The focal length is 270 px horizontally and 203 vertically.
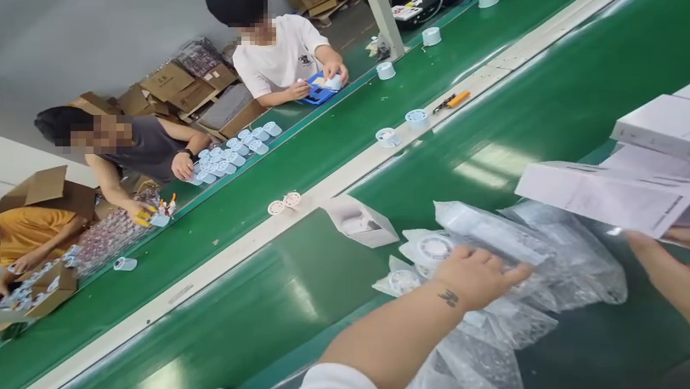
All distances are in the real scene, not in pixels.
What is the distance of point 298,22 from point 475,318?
1.35 metres

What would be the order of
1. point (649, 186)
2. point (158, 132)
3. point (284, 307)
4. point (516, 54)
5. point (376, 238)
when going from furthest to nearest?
1. point (158, 132)
2. point (516, 54)
3. point (284, 307)
4. point (376, 238)
5. point (649, 186)

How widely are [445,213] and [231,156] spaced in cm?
79.4

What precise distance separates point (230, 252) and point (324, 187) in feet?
1.29

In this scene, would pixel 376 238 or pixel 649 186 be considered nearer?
pixel 649 186

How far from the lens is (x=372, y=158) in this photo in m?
0.77

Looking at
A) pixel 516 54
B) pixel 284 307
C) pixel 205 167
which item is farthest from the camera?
pixel 205 167

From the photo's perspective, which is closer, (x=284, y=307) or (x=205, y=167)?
(x=284, y=307)

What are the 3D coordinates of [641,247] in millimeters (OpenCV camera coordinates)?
(334, 76, 393)

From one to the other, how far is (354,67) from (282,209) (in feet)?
2.73

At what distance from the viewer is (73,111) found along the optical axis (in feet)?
2.65

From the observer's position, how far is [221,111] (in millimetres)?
1826

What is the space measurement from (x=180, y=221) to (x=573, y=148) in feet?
3.99

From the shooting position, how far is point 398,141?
775 mm

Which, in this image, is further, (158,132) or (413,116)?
(158,132)

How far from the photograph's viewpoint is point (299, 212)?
792 millimetres

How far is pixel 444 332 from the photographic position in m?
0.37

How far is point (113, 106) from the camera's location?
270.5 centimetres

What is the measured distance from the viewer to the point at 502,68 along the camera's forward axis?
2.627 feet

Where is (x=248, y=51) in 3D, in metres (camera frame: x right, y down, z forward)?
(-0.415, -0.814, 1.018)

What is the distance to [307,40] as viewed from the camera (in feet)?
3.35

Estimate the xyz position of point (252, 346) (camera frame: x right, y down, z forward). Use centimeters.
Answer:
(-23.1, 48.6, 67.7)

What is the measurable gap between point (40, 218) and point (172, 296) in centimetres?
117.5
